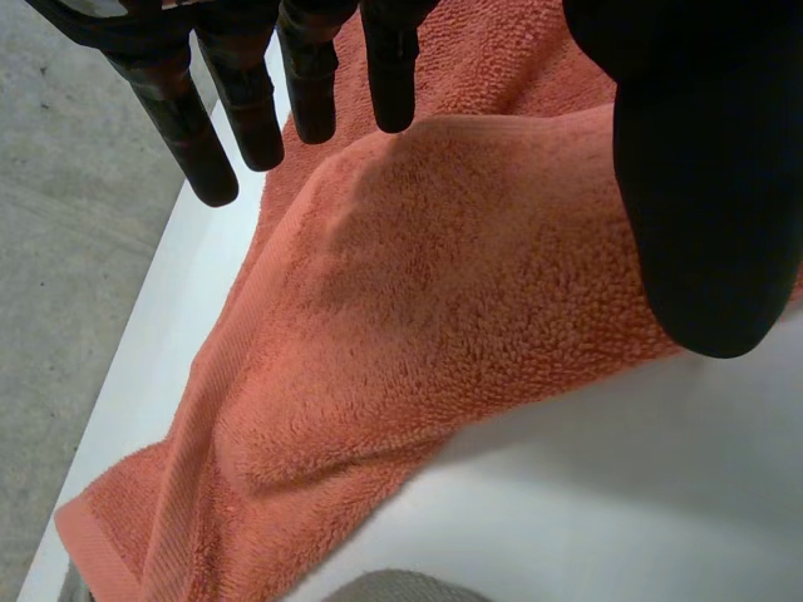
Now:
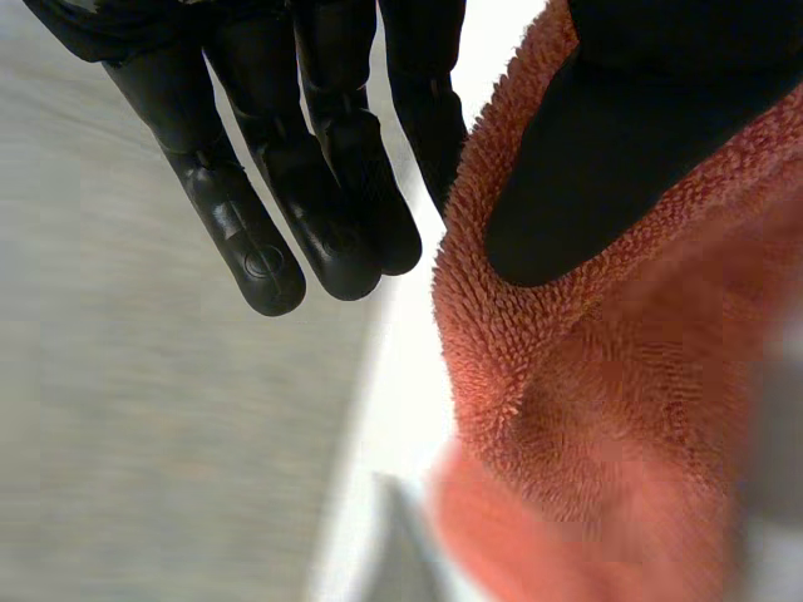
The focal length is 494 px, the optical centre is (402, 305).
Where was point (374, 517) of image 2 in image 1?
[60, 562]
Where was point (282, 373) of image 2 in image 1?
out of view
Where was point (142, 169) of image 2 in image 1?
out of view
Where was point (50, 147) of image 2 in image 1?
out of view
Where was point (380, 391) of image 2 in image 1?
[98, 419]
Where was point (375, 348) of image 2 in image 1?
[102, 371]
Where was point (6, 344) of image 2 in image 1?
out of view
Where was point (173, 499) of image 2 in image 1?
out of view
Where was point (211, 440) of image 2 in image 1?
out of view
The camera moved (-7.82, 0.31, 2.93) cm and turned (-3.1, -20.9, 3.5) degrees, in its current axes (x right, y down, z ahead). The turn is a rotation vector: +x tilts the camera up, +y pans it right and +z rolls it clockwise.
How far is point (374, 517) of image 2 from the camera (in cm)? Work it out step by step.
In image 1: (60, 562)
Lens distortion: small
Corrected for the turn = (60, 562) rotated by (3.1, 20.9, -3.5) degrees = (297, 506)
Shift in x = 297 − 374 = -77 px
Pixels from centre = 297 − 402 = -105 px
Depth = (focal length × move right − pixels from centre × move ahead) / shift = (494 × (-7.82) − (-105) × 2.93) / (-77) = (-3863.08 − (-307.65)) / (-77) = -3555.43 / (-77) = 46.2 cm
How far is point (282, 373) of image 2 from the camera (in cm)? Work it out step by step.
In image 1: out of view, so can't triangulate
Depth by eye ≈ 53.9 cm
